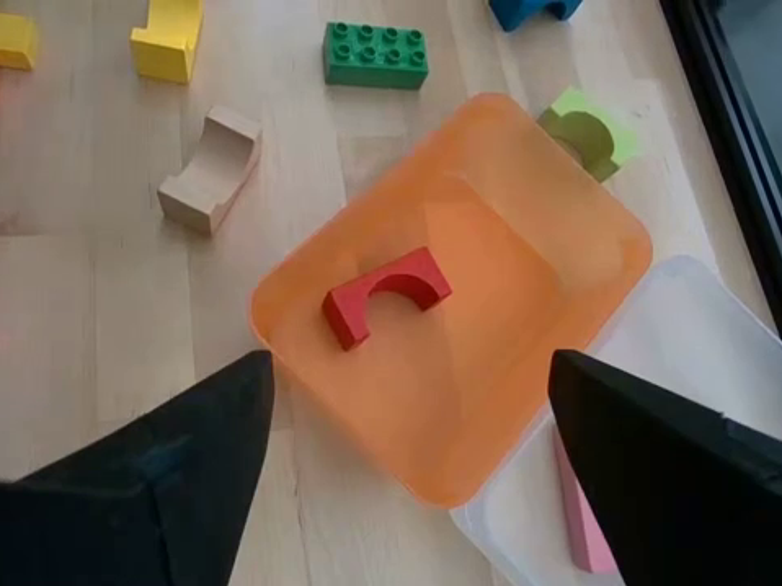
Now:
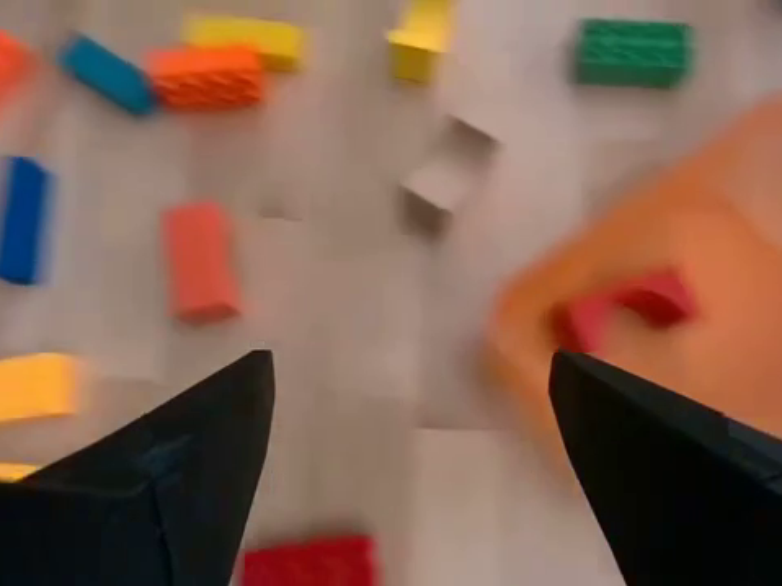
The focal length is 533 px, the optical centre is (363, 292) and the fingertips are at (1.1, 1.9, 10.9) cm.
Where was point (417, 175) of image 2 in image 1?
[176, 180]
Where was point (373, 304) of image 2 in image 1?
[140, 321]
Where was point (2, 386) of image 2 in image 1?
out of view
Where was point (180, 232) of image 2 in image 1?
out of view
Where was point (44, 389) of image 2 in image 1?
out of view
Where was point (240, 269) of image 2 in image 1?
out of view
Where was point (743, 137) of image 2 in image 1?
[467, 132]
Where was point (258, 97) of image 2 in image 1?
out of view
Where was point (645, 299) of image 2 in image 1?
[405, 284]
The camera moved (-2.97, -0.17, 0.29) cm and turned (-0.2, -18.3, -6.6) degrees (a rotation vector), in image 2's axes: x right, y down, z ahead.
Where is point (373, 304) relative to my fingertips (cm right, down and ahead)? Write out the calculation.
Same point in image 1: (140, 321)
Lens distortion: small
Corrected for the turn = (140, 321) rotated by (0.2, 18.3, 6.6) degrees = (320, 303)
Parallax in x = 320 - 373 = -53 px
Pixels from centre = 320 - 363 = -43 px
Depth = (focal length × move right - pixels from centre × move ahead) / parallax = (533 × (-2.97) - (-43) × 0.29) / (-53) = (-1583.01 - (-12.47)) / (-53) = -1570.54 / (-53) = 29.6 cm
Right of the camera = (x - centre x) × depth / focal length = (373 - 363) × 29.6 / 533 = 0.6 cm
Down from the camera = (y - centre y) × depth / focal length = (304 - 292) × 29.6 / 533 = 0.7 cm
Offset = (right, down, depth) - fingertips = (0.6, 0.7, 29.6) - (1.1, 1.9, 10.9) = (-0.5, -1.2, 18.7) cm
Is that point where the fingertips would close? no
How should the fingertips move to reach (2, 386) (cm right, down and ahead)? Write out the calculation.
Same point in image 1: out of view, so can't triangulate
Depth by eye ≈ 27.4 cm
Right of the camera ≈ -18.8 cm
Down from the camera ≈ 4.9 cm
Offset = (right, down, depth) - fingertips = (-18.8, 4.9, 27.4) - (1.1, 1.9, 10.9) = (-19.9, 3.0, 16.5) cm
Is that point where the fingertips would close? no
